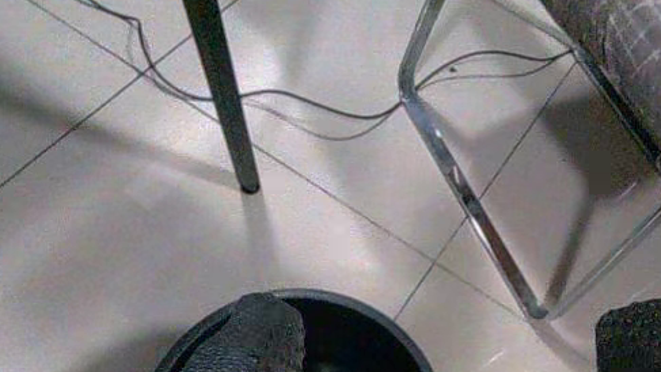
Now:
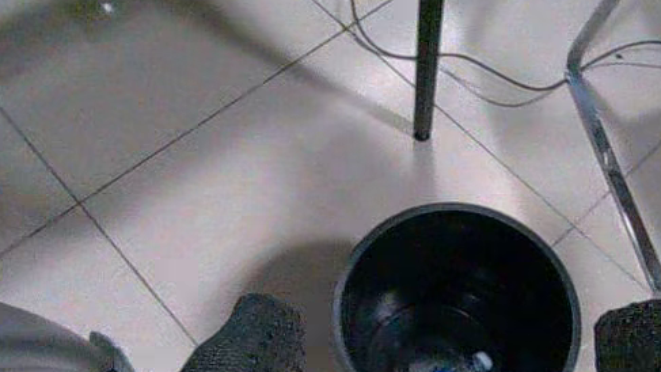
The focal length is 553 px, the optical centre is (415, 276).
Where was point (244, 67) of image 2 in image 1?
[17, 134]
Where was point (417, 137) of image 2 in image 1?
[245, 191]
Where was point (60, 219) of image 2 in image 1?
out of view
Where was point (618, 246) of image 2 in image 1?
[485, 275]
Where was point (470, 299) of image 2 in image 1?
[327, 370]
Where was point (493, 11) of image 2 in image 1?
[311, 36]
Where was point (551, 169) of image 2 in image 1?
[401, 202]
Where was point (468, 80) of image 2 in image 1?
[295, 117]
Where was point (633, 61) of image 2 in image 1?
[467, 74]
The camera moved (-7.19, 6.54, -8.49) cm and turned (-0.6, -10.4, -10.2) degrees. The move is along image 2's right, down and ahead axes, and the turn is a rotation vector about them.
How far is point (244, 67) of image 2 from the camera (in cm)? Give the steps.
In image 1: (17, 134)
Lens distortion: small
With the camera's turn undone = (17, 134) rotated by (0.6, 10.4, 10.2) degrees = (179, 89)
Shift in x = 179 − 244 = -65 px
Pixels from centre = 179 − 415 = -236 px
Depth = (focal length × move right − pixels from centre × move ahead) / shift = (553 × (-7.19) − (-236) × (-8.49)) / (-65) = (-3976.07 − 2003.64) / (-65) = -5979.71 / (-65) = 92.0 cm
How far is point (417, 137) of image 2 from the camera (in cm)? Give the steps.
In image 1: (245, 191)
Lens distortion: small
With the camera's turn undone = (245, 191) rotated by (0.6, 10.4, 10.2) degrees = (367, 169)
Shift in x = 367 − 417 = -50 px
Pixels from centre = 367 − 415 = -48 px
Depth = (focal length × move right − pixels from centre × move ahead) / shift = (553 × (-7.19) − (-48) × (-8.49)) / (-50) = (-3976.07 − 407.52) / (-50) = -4383.59 / (-50) = 87.7 cm
